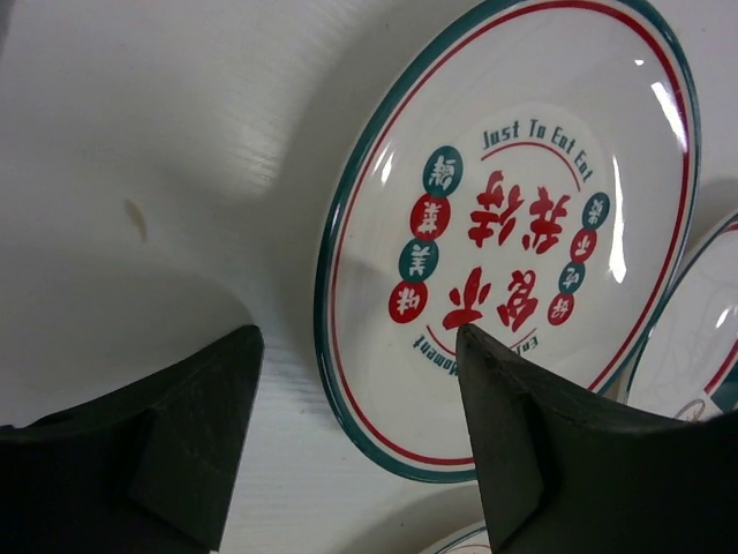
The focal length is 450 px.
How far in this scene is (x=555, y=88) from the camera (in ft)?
0.574

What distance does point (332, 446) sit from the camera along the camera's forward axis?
0.183 meters

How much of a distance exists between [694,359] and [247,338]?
1.119 feet

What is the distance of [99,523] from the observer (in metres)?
0.065

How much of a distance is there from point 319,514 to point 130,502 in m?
0.139

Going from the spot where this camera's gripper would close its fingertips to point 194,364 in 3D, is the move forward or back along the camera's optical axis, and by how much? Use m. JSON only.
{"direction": "back", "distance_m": 0.044}

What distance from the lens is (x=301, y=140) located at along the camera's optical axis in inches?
5.31

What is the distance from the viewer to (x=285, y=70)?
0.126 meters

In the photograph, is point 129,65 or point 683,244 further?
point 683,244

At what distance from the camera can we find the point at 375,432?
18.1cm

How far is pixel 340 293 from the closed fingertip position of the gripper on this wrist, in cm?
1.7

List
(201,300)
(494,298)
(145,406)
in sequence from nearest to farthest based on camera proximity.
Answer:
(145,406) < (201,300) < (494,298)

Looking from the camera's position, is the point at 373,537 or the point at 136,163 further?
the point at 373,537

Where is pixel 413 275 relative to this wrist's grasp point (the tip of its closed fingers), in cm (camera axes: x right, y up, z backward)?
(2.2, 1.9, -2.3)

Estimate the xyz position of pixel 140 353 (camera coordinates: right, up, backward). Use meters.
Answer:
(-0.069, -0.021, -0.133)

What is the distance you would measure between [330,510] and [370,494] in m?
0.020

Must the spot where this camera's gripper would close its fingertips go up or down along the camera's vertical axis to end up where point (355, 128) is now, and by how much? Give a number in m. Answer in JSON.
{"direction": "up", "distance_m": 0.065}

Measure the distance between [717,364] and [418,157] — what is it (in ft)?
1.133

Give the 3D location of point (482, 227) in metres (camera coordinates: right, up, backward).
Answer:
(0.045, 0.022, -0.182)

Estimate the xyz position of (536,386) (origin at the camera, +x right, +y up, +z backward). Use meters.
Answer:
(0.033, -0.021, -0.091)

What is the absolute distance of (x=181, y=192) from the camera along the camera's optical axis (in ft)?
0.405

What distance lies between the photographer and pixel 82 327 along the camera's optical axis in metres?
0.123

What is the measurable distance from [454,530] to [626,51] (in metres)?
0.244

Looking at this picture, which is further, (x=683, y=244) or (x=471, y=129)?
(x=683, y=244)

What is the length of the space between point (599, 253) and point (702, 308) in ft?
0.479

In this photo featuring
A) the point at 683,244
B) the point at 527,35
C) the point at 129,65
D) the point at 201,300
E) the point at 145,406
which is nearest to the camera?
the point at 145,406

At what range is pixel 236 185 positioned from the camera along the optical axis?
13.0 centimetres
